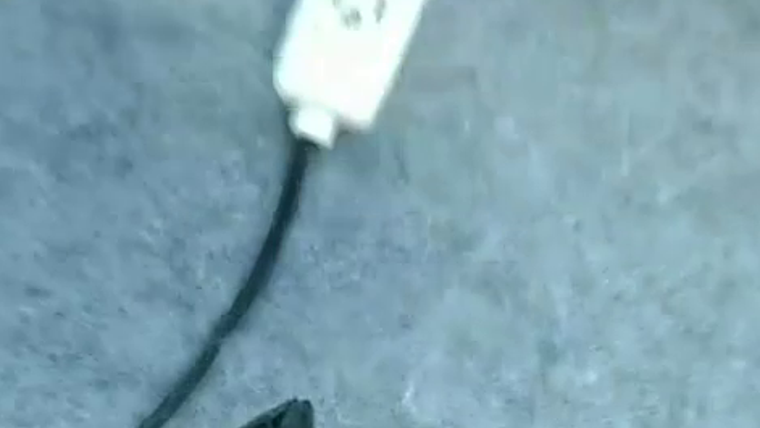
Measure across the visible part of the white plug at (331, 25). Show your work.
True size ≈ 3.1 cm
Edges: (292, 10), (404, 55)
Size in pixels = √((404 − 292)² + (55 − 10)²) = 121 px
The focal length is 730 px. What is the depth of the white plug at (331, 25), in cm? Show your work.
Distance from the camera = focal length × true size ÷ size in pixels = 730 × 3.1 ÷ 121 = 18.7 cm
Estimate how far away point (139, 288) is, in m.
0.194
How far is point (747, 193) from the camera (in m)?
0.203
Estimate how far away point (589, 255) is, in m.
0.198
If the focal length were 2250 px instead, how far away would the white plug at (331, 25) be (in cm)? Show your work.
Distance from the camera = focal length × true size ÷ size in pixels = 2250 × 3.1 ÷ 121 = 57.6 cm
